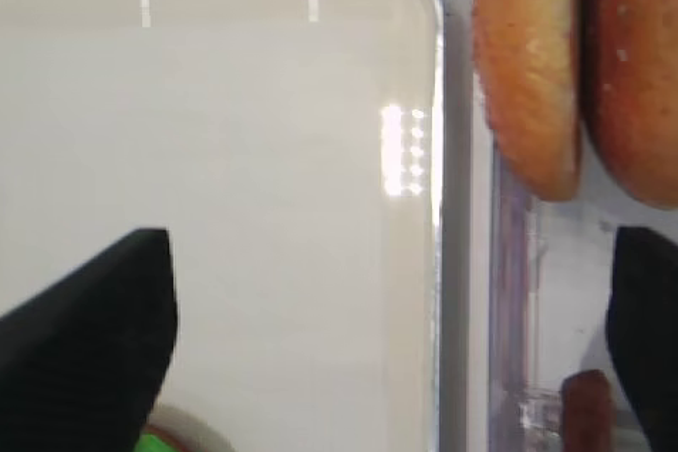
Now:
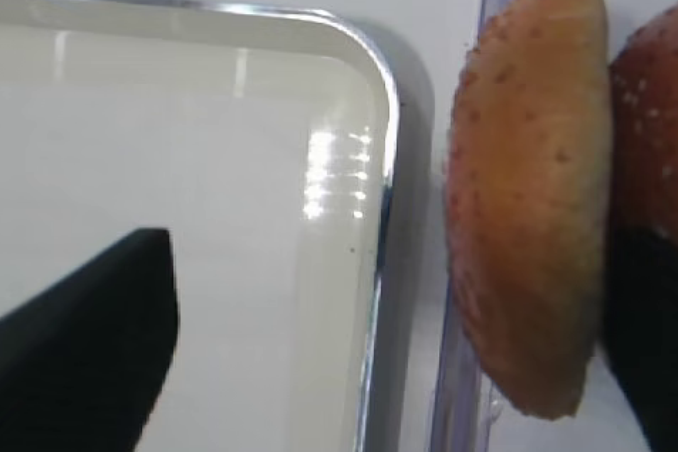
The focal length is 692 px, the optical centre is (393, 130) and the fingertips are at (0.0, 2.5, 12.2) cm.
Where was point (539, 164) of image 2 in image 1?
[524, 2]
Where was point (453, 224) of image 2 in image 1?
[477, 62]
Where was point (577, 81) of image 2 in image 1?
out of view
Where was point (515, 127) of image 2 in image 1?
out of view
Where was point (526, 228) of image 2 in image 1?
[519, 45]
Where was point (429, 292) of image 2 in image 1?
[481, 159]
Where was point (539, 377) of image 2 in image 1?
[543, 157]
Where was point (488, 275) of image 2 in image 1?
[499, 84]
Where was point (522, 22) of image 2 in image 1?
out of view
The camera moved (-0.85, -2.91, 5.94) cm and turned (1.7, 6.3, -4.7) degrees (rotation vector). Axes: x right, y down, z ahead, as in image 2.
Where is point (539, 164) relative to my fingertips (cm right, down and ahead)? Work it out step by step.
Match in image 1: (524, 2)
Lens distortion: small
With the camera's turn undone = (524, 2) rotated by (-1.7, -6.3, 4.7) degrees = (455, 33)
Disparity in y = 33 - 164 = -131 px
Pixels from centre = 33 - 130 = -97 px
Depth = (focal length * move down - pixels from centre * move ahead) / disparity = (692 * (-2.91) - (-97) * 5.94) / (-131) = (-2013.72 - (-576.18)) / (-131) = -1437.54 / (-131) = 11.0 cm
Right of the camera = (x - centre x) * depth / focal length = (539 - 393) * 11.0 / 692 = 2.3 cm
Down from the camera = (y - centre y) * depth / focal length = (164 - 130) * 11.0 / 692 = 0.5 cm
Offset = (right, down, depth) - fingertips = (2.3, 0.5, 11.0) - (0.0, 2.5, 12.2) = (2.3, -2.0, -1.2) cm
Is that point where the fingertips would close? no
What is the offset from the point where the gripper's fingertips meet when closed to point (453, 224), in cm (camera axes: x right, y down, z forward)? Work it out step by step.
Match in image 1: (477, 62)
Lens distortion: small
With the camera's turn undone = (477, 62) rotated by (-1.7, -6.3, 4.7) degrees = (405, 87)
Disparity in y = 87 - 224 = -137 px
Pixels from centre = 87 - 130 = -43 px
Depth = (focal length * move down - pixels from centre * move ahead) / disparity = (692 * (-2.91) - (-43) * 5.94) / (-137) = (-2013.72 - (-255.42)) / (-137) = -1758.3 / (-137) = 12.8 cm
Right of the camera = (x - centre x) * depth / focal length = (453 - 393) * 12.8 / 692 = 1.1 cm
Down from the camera = (y - centre y) * depth / focal length = (224 - 130) * 12.8 / 692 = 1.7 cm
Offset = (right, down, depth) - fingertips = (1.1, 1.7, 12.8) - (0.0, 2.5, 12.2) = (1.1, -0.8, 0.6) cm
Is that point where the fingertips would close? maybe
